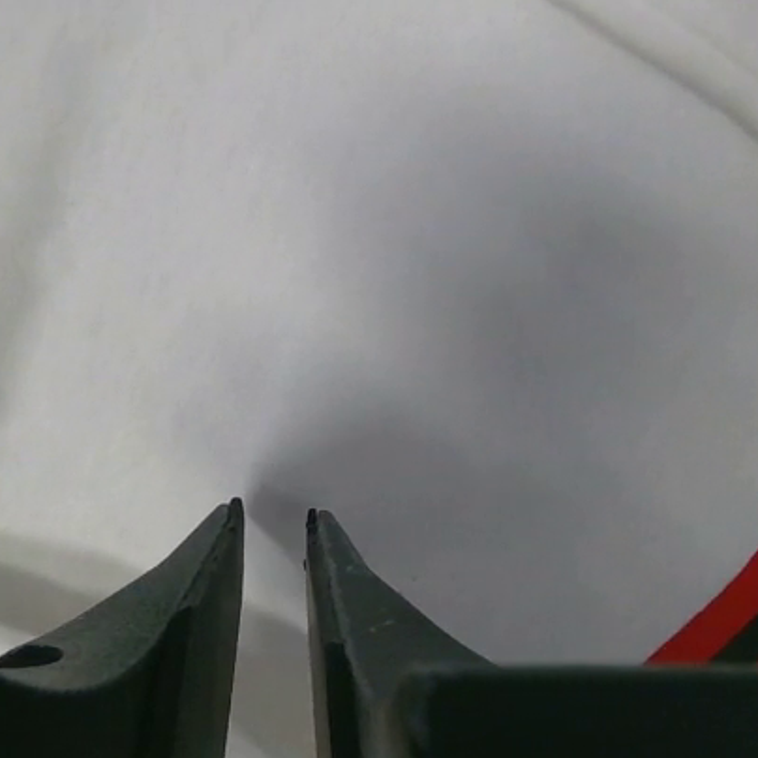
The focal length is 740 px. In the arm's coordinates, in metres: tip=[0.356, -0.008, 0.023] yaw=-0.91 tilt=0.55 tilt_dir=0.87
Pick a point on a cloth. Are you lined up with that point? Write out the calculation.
Cloth: pixel (424, 261)
Spot straight below the gripper: (282, 501)
Error right in the picture ≈ 0.028 m
Error up in the picture ≈ 0.052 m
Picture right, in the arm's axes = (cos(yaw), sin(yaw)) = (cos(-0.91), sin(-0.91)) = (0.614, -0.790)
Picture up, in the arm's axes = (-sin(yaw), cos(yaw)) = (0.790, 0.614)
Move = error right × picture right + error up × picture up = 0.028 × (0.614, -0.790) + 0.052 × (0.790, 0.614) = (0.058, 0.010) m
New position = tip + move = (0.356, -0.008) + (0.058, 0.010) = (0.414, 0.002) m
Length of the move = √(0.058² + 0.010²) = 0.059 m
Lined up (within 0.02 m)? 0.059 ≥ 0.02, so no
